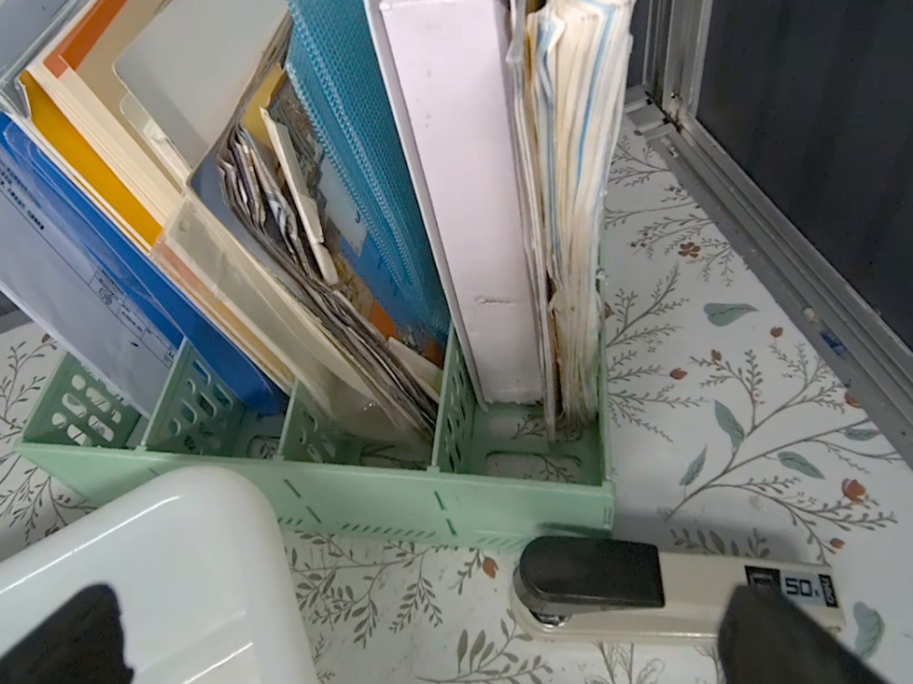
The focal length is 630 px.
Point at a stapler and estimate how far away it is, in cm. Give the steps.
Position in the image: (596, 589)
Edge pixels: (512, 588), (837, 595)
Size in the image = sqrt((837 - 512)**2 + (595 - 588)**2) = 325 px
Real size ~ 15.0 cm
Distance from the camera = focal length * real size / size in the image = 630 * 15.0 / 325 = 29.1 cm
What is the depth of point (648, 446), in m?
0.384
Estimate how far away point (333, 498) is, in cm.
33.3
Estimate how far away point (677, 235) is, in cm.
47.8
